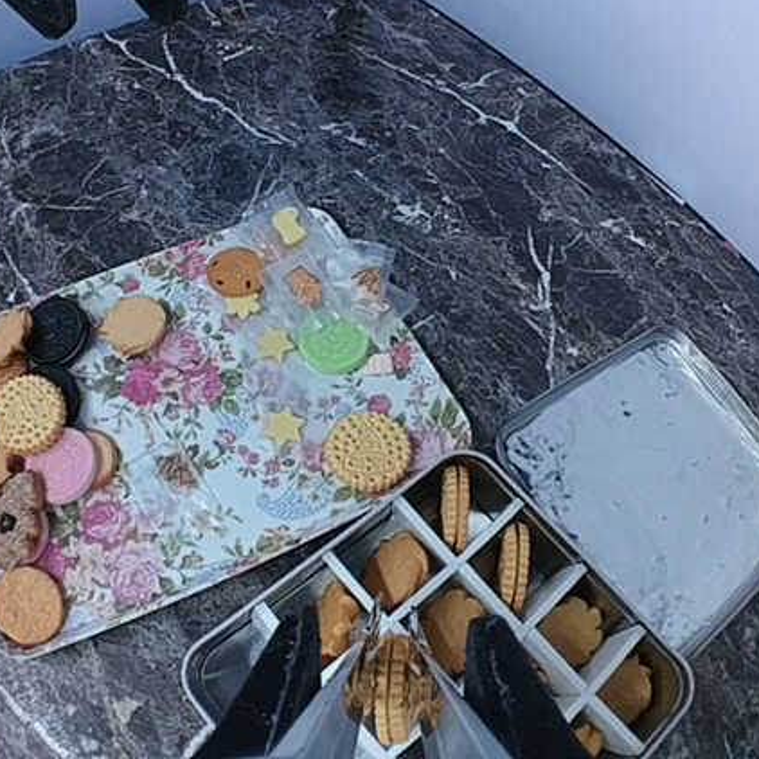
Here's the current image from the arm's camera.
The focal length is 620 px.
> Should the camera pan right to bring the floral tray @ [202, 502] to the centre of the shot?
No.
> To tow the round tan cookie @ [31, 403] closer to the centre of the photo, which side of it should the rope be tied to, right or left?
Right.
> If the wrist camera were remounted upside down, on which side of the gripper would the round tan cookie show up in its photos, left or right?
Right.
